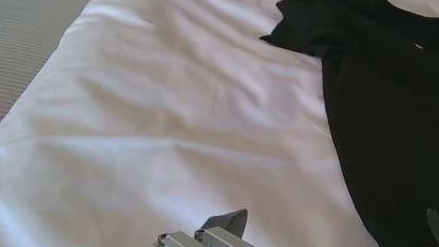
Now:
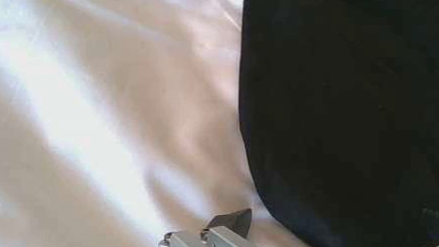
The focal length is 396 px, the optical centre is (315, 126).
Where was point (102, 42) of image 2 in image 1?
[239, 180]
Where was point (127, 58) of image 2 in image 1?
[260, 190]
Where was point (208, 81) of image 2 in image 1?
[324, 193]
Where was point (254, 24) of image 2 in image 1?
[340, 130]
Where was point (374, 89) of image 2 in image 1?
out of view
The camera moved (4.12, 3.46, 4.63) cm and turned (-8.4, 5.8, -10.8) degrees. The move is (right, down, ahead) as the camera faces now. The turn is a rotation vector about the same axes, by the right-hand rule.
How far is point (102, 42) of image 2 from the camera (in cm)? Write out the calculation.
Same point in image 1: (239, 180)
Lens distortion: small
Corrected for the turn = (239, 180) rotated by (8.4, -5.8, 10.8) degrees = (194, 103)
Disparity in x = 194 - 102 = 92 px
Pixels from centre = 194 - 315 = -121 px
Depth = (focal length * move right - pixels from centre * move ahead) / disparity = (396 * 4.12 - (-121) * 4.63) / 92 = (1631.52 - (-560.23)) / 92 = 2191.75 / 92 = 23.8 cm
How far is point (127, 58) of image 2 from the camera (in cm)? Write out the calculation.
Same point in image 1: (260, 190)
Lens distortion: small
Corrected for the turn = (260, 190) rotated by (8.4, -5.8, 10.8) degrees = (214, 117)
Disparity in x = 214 - 127 = 87 px
Pixels from centre = 214 - 315 = -101 px
Depth = (focal length * move right - pixels from centre * move ahead) / disparity = (396 * 4.12 - (-101) * 4.63) / 87 = (1631.52 - (-467.63)) / 87 = 2099.15 / 87 = 24.1 cm
